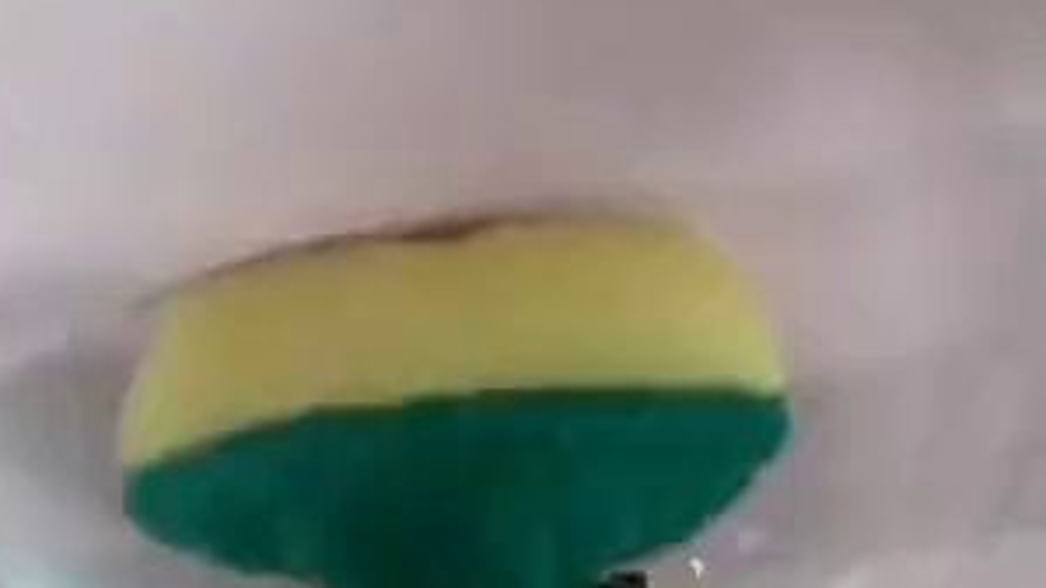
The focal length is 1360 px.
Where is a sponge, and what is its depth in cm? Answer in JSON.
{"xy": [456, 418], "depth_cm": 13.8}
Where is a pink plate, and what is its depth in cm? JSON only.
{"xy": [918, 68], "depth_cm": 13.9}
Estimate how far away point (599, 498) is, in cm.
13.7
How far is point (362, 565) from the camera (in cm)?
13.3
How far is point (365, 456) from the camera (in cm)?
13.8
